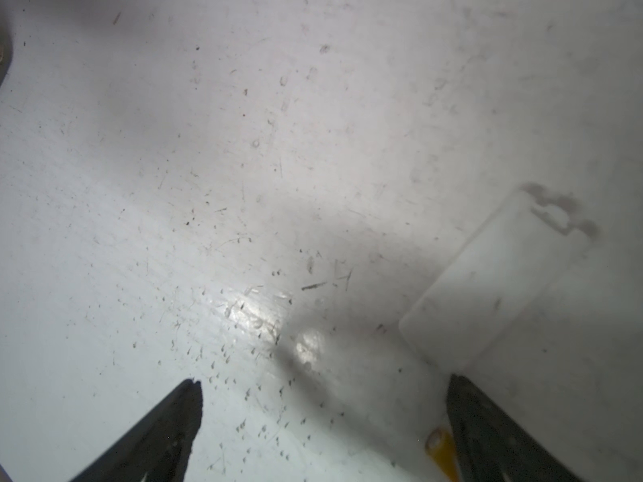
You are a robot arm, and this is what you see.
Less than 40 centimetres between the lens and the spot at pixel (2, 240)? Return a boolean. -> true
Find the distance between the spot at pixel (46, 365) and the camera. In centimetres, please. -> Approximately 17.1 centimetres.
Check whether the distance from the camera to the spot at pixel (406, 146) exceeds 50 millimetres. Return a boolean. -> true
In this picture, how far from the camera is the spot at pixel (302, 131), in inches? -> It's roughly 4.6 inches from the lens.
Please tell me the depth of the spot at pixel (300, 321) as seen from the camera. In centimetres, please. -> 11.8 centimetres, roughly.
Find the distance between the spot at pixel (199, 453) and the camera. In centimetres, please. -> I'd estimate 13.4 centimetres.
